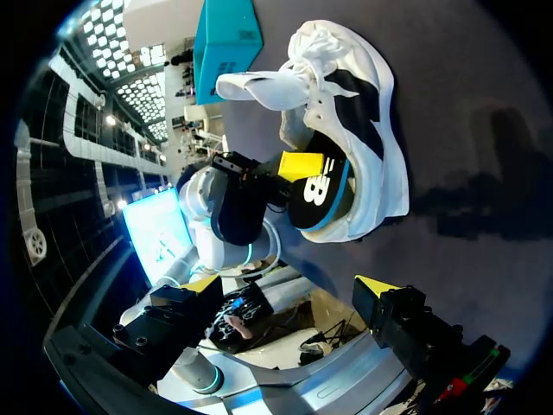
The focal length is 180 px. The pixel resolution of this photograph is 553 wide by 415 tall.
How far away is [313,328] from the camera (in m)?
2.647

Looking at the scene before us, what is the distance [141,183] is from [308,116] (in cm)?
731.5

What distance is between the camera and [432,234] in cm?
16.0

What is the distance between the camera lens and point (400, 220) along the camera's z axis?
199 mm

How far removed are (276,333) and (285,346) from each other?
29.8 centimetres

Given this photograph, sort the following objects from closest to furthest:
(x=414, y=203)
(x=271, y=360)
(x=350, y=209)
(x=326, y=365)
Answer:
1. (x=350, y=209)
2. (x=414, y=203)
3. (x=326, y=365)
4. (x=271, y=360)

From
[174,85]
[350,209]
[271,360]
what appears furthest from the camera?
[174,85]

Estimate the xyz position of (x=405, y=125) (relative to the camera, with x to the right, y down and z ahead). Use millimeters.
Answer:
(127, -94, 152)

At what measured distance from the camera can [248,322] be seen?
54.56 inches

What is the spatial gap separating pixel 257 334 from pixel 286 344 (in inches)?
19.62

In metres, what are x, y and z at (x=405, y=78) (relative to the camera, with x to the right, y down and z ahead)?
(0.125, -0.143, 0.123)

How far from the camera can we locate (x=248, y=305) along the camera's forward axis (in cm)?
143.0

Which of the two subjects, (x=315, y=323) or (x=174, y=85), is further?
(x=174, y=85)

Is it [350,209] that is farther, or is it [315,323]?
[315,323]

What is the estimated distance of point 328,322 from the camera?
2246 mm

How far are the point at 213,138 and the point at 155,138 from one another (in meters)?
4.972

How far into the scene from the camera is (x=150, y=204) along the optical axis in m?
1.391

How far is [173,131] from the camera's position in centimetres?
527.0

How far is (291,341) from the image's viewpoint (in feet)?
8.009

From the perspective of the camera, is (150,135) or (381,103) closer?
(381,103)

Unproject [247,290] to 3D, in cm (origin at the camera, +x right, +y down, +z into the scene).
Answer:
(-38.2, 71.8, 154.7)

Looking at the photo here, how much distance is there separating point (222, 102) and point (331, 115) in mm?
838

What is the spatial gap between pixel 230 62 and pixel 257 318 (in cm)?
173.6
